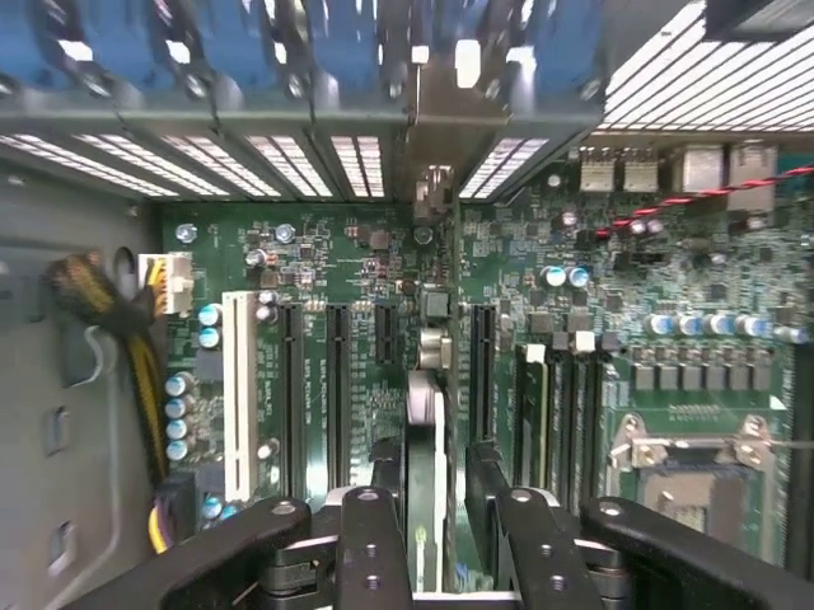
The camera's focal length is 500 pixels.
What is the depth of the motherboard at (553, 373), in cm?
21.6
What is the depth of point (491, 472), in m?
0.125
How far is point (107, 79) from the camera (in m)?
0.101
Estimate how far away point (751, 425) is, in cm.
22.0
